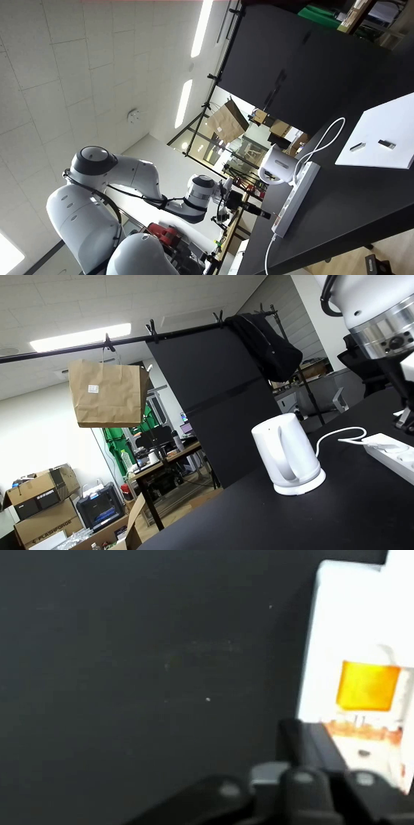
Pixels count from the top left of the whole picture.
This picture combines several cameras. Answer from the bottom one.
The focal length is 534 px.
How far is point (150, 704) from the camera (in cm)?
27.1
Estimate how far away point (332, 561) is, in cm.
22.0
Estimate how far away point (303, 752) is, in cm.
14.4
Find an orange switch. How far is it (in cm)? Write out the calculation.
Position in the image: (368, 685)
Edge pixels: (339, 685), (395, 690)
Span in the image = sqrt((395 - 339)**2 + (690 - 685)**2) = 56 px
Real span ~ 2.1 cm
Distance from the camera = focal length * real span / span in the image = 534 * 2.1 / 56 = 20.0 cm
